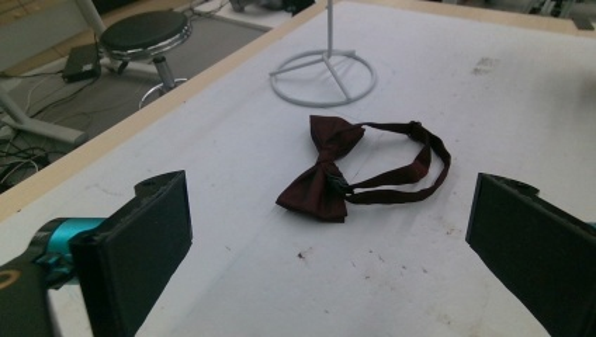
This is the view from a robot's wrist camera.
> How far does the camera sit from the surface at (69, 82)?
It's about 178.1 cm away.
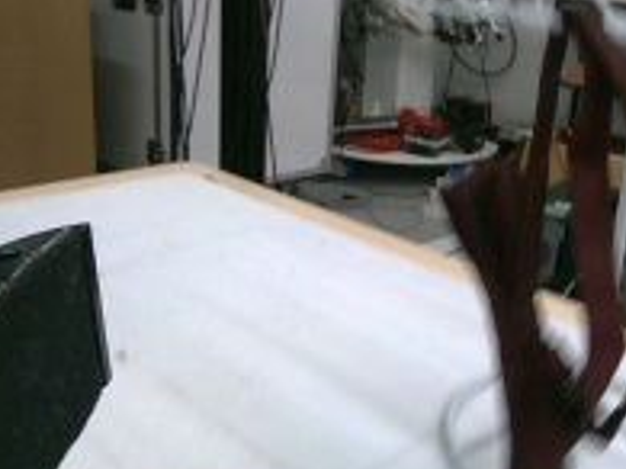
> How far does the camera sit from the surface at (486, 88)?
It's about 357.1 cm away.
